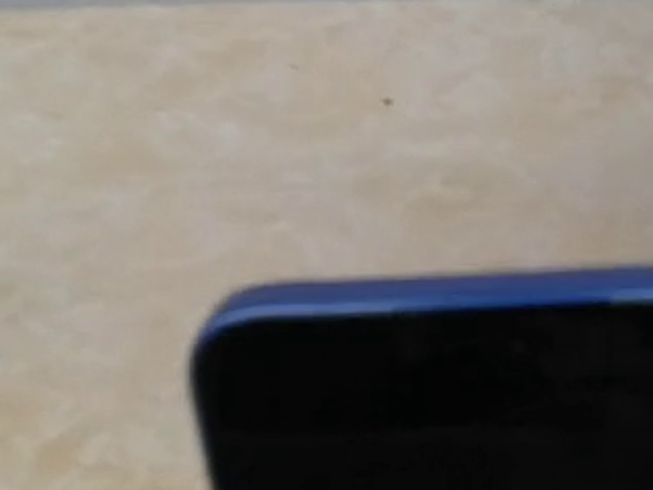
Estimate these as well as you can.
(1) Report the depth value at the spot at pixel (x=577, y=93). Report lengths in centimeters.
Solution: 37.8cm or so.
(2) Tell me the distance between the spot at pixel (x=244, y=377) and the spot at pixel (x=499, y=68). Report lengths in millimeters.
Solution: I'd say 283mm.
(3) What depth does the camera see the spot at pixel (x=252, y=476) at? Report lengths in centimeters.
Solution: Its depth is about 14.0cm.
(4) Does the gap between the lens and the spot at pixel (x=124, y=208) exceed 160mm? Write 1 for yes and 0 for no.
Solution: 1
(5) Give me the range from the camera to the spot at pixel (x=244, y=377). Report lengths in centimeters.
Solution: Roughly 13.4cm from the viewpoint.
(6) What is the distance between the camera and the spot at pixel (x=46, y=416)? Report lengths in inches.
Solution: The depth is 12.9in.
